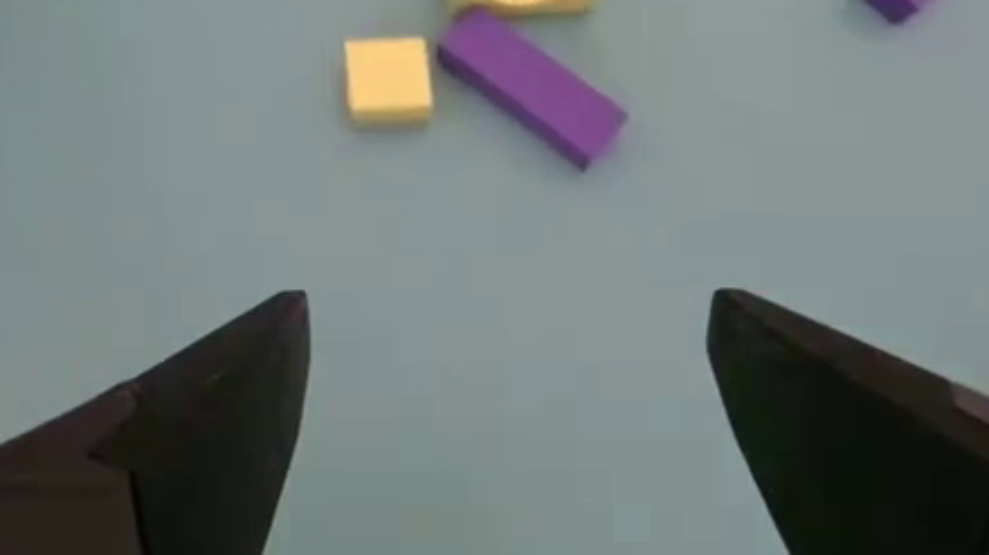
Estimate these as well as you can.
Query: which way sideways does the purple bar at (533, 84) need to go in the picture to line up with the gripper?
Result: left
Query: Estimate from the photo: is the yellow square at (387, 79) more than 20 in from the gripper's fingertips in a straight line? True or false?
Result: false
